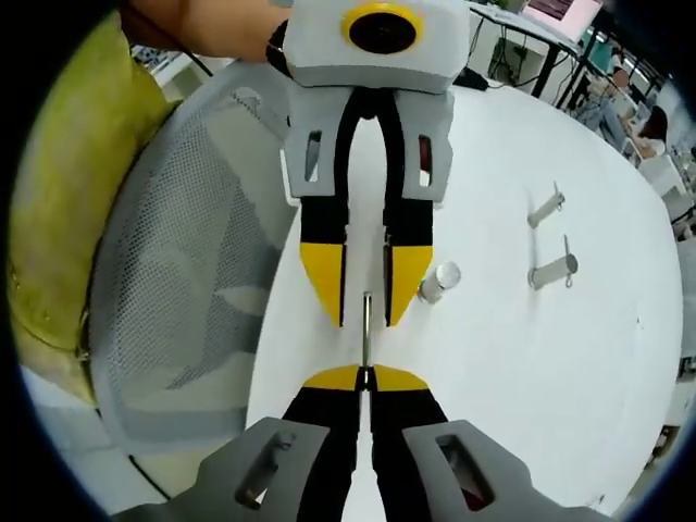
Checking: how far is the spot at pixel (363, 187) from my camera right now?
0.250 meters
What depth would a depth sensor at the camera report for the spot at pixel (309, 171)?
0.104 meters
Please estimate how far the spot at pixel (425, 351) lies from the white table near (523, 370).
0.116 meters
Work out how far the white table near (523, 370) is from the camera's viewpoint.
0.176 meters
